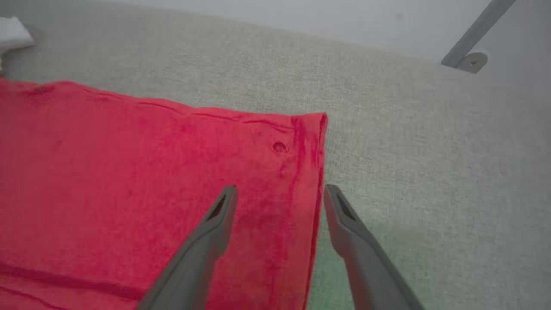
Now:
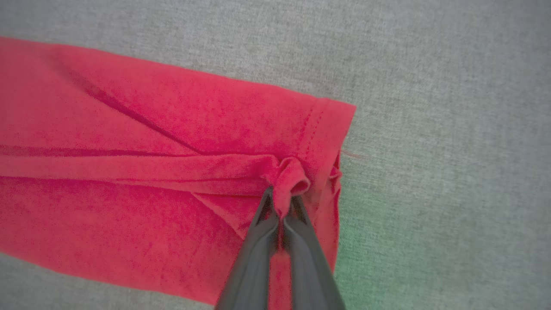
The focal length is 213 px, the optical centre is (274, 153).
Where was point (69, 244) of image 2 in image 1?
out of view
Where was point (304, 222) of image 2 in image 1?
on the gripper
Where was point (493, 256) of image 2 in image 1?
out of view
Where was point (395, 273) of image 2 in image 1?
out of view
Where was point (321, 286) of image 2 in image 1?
on the gripper
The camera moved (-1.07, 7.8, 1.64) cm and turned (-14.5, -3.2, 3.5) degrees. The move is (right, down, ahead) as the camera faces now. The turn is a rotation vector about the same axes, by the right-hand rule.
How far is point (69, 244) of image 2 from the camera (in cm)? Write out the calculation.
Match in image 1: out of view, so can't triangulate
Depth by eye ≈ 10.9 cm
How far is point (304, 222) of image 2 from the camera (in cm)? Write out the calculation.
Match in image 1: it moves with the camera, so can't triangulate
Depth by eye ≈ 7.7 cm
